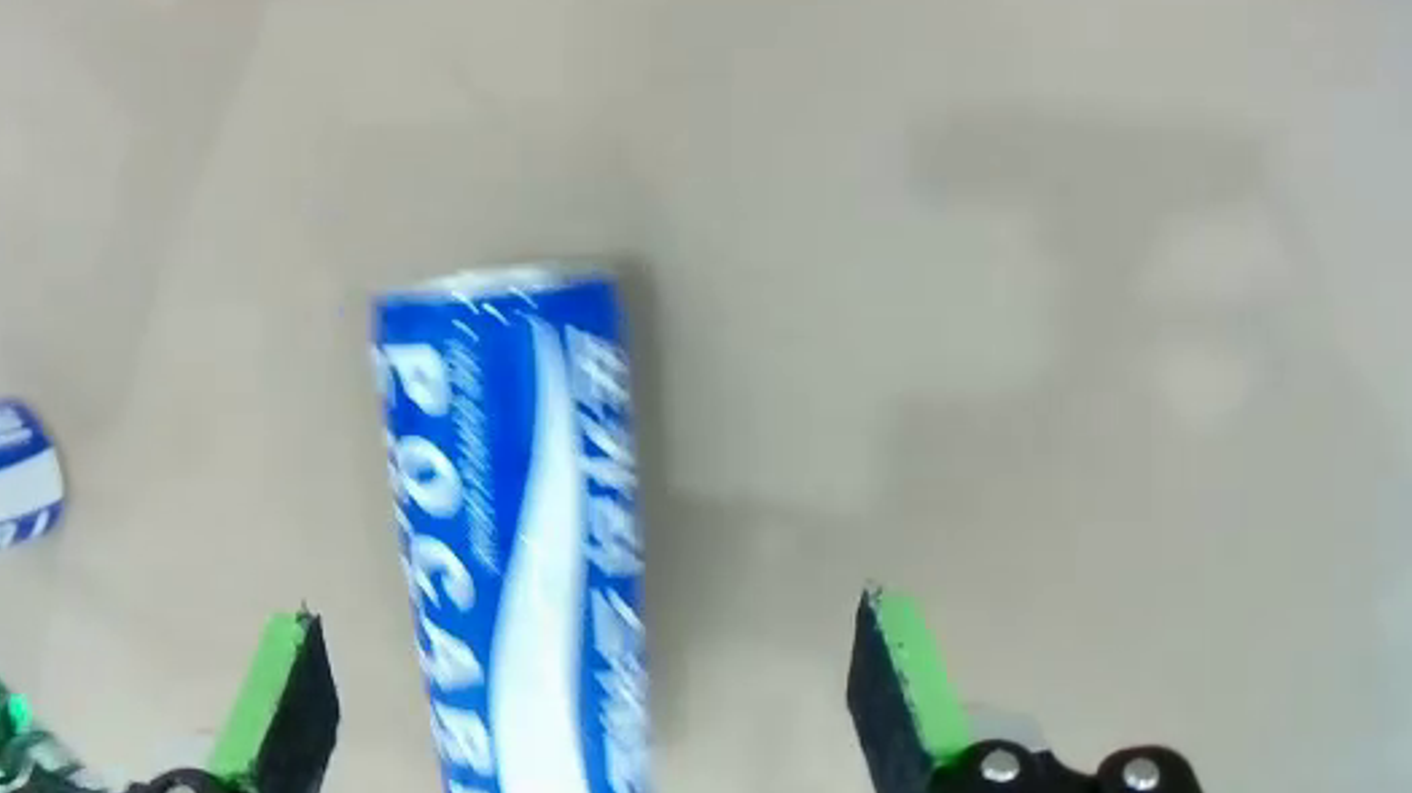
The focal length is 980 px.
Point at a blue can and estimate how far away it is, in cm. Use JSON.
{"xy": [501, 372], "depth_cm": 18.9}
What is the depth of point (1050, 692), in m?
0.203
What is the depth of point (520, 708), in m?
0.199
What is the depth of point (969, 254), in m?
0.199
